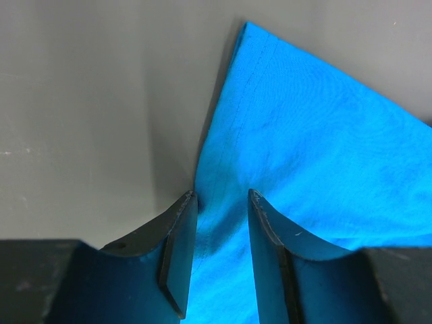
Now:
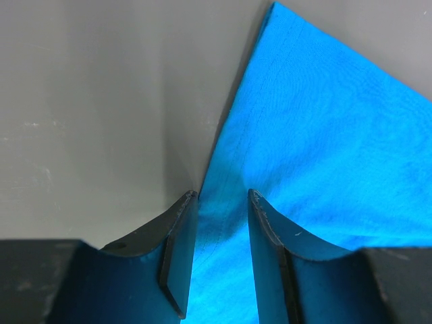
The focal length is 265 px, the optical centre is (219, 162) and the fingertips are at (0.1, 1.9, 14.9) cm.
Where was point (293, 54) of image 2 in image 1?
[268, 71]
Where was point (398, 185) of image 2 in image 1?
[376, 188]
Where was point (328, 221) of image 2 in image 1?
[311, 226]
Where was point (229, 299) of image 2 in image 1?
[217, 308]
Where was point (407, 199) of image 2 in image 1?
[385, 200]
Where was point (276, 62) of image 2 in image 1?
[252, 80]
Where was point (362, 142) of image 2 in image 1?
[340, 150]
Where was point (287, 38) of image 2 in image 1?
[262, 56]
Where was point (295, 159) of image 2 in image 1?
[277, 171]
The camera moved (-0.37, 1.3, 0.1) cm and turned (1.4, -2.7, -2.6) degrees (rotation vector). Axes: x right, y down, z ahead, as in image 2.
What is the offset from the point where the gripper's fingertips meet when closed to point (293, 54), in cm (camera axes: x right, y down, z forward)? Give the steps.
In image 1: (268, 71)
Lens distortion: small
With the camera's turn undone = (268, 71) rotated by (-1.4, 2.7, 2.6) degrees = (285, 80)
Parallax in y = 80 - 54 = 26 px
Pixels from centre = 80 - 162 = -82 px
Depth = (focal length × move down - pixels from centre × move ahead) / parallax = (265 × 1.3 - (-82) × 0.1) / 26 = (344.5 - (-8.2)) / 26 = 352.7 / 26 = 13.6 cm
Right of the camera = (x - centre x) × depth / focal length = (293 - 219) × 13.6 / 265 = 3.8 cm
Down from the camera = (y - centre y) × depth / focal length = (54 - 162) × 13.6 / 265 = -5.5 cm
Offset = (right, down, depth) - fingertips = (3.8, -5.5, 13.6) - (0.1, 1.9, 14.9) = (3.7, -7.4, -1.3) cm
Is that point where the fingertips would close? no
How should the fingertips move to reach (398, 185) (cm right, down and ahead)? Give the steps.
In image 1: (376, 188)
Lens distortion: small
With the camera's turn undone = (376, 188) rotated by (-1.4, 2.7, 2.6) degrees = (392, 203)
Parallax in y = 203 - 185 = 18 px
Pixels from centre = 203 - 162 = 41 px
Depth = (focal length × move down - pixels from centre × move ahead) / parallax = (265 × 1.3 - 41 × 0.1) / 18 = (344.5 - 4.1) / 18 = 340.4 / 18 = 18.9 cm
Right of the camera ≈ 13.0 cm
Down from the camera ≈ 1.7 cm
Offset = (right, down, depth) - fingertips = (13.0, 1.7, 18.9) - (0.1, 1.9, 14.9) = (12.9, -0.2, 4.0) cm
Is that point where the fingertips would close? no
